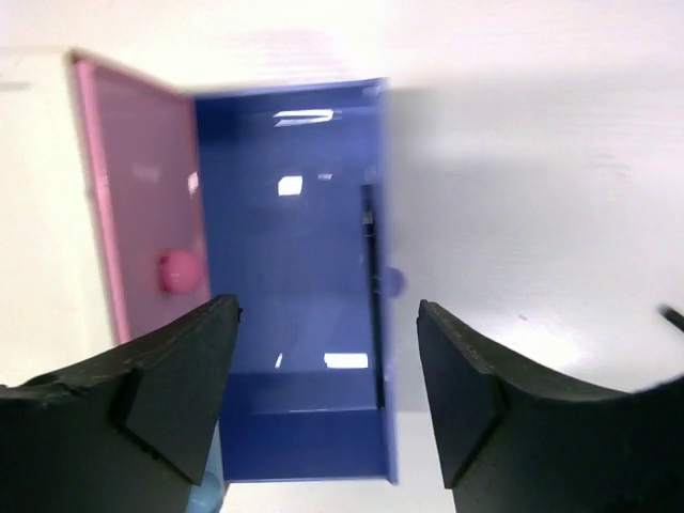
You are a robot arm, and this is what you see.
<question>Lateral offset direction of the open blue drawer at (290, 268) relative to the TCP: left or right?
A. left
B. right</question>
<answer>A</answer>
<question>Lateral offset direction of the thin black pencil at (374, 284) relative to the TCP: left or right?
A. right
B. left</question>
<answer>A</answer>
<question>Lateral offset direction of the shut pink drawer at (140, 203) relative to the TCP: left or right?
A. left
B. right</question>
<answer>A</answer>
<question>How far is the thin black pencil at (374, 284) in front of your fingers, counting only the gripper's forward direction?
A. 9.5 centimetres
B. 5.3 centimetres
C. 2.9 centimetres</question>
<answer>A</answer>
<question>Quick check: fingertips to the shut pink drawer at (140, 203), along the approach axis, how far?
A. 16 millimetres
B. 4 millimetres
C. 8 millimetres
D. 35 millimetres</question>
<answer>D</answer>
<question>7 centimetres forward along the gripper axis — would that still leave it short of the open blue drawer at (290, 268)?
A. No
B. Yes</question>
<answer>B</answer>
